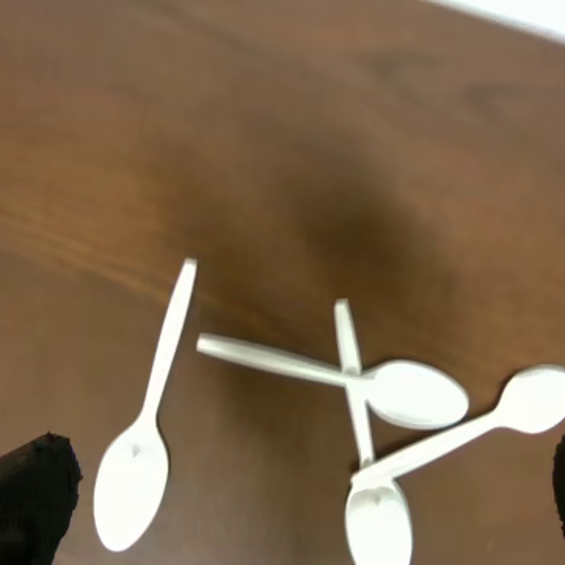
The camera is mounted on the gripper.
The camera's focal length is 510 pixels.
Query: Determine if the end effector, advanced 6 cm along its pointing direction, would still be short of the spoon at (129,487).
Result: yep
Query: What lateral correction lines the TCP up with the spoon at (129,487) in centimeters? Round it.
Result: 10 cm left
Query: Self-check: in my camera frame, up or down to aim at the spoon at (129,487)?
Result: down
